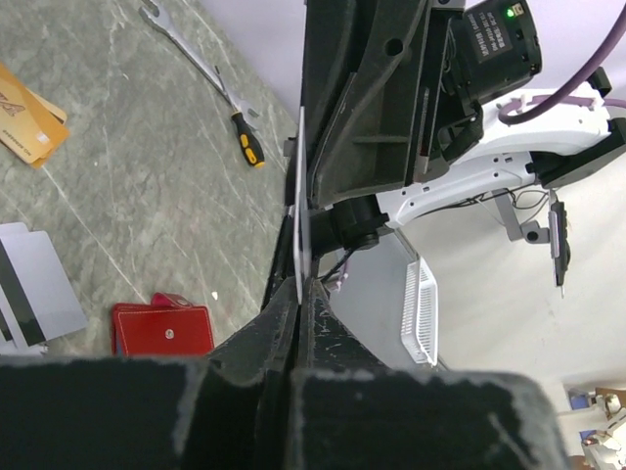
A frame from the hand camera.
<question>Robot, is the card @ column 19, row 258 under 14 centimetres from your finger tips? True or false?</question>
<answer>False</answer>
